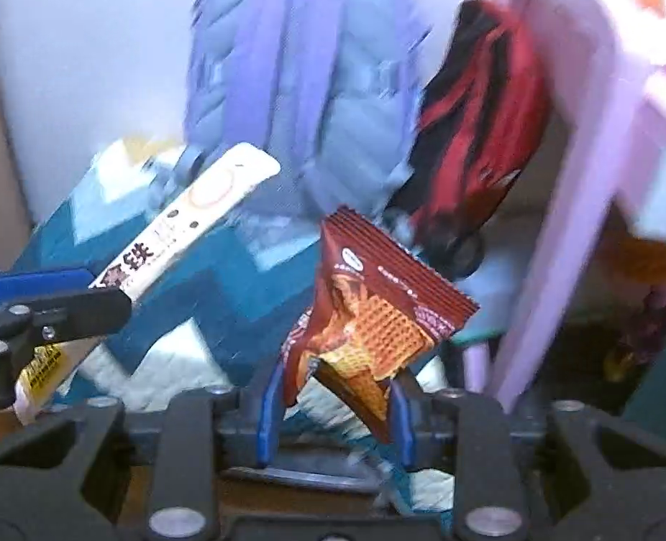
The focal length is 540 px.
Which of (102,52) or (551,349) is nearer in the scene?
(551,349)

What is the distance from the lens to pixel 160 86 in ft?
2.985

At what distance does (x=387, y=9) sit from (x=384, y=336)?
0.668m

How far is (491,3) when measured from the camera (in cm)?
63.7

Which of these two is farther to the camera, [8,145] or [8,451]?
[8,145]

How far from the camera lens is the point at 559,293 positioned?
484mm

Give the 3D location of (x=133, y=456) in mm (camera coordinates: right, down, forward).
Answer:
(-37, 35, 91)

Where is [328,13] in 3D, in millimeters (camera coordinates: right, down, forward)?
(-7, -349, 670)

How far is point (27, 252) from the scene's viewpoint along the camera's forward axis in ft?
2.284

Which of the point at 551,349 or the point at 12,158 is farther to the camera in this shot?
the point at 12,158

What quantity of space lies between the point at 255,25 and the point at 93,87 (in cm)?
43.2

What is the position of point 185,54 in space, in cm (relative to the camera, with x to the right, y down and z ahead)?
(-26.3, -38.0, 86.8)

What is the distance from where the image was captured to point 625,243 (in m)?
0.901

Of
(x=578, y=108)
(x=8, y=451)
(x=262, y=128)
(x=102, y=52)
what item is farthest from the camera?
(x=102, y=52)

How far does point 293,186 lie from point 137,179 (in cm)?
29.6

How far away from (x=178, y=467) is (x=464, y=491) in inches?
1.58

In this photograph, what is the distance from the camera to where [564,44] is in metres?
0.508

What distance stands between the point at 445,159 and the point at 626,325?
1.314 feet

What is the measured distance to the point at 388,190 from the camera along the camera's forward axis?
0.728 meters

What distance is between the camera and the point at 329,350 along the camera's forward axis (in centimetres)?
13.4

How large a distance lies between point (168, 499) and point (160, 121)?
0.994 m

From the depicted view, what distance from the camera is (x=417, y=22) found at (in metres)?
0.711

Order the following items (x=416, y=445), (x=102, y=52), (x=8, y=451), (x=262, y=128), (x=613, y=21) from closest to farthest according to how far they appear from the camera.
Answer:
1. (x=8, y=451)
2. (x=416, y=445)
3. (x=613, y=21)
4. (x=262, y=128)
5. (x=102, y=52)
